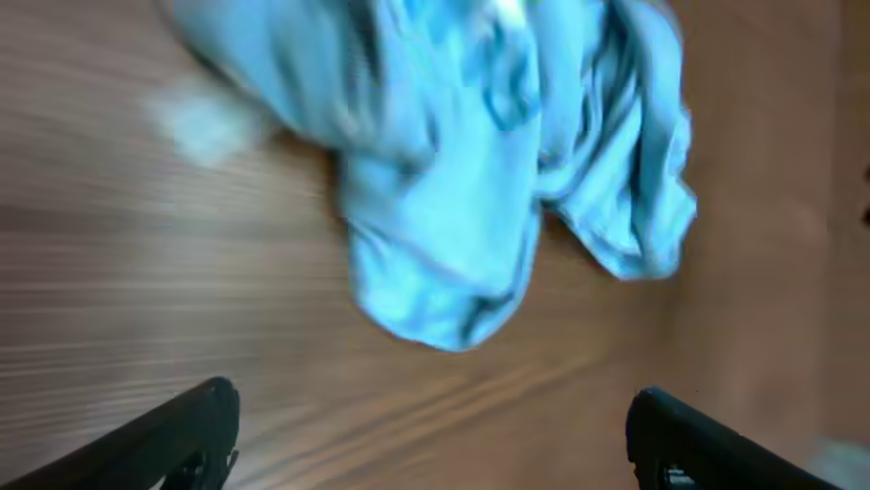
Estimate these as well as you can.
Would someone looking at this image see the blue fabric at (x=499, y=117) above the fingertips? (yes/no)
Yes.
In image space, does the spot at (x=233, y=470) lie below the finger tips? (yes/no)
Yes.
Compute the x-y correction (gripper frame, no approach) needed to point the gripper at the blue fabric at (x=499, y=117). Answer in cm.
3.6 cm right, 2.8 cm up.
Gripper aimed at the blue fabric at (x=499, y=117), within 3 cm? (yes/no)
No.
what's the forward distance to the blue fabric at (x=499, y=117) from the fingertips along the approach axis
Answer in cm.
18.2 cm.
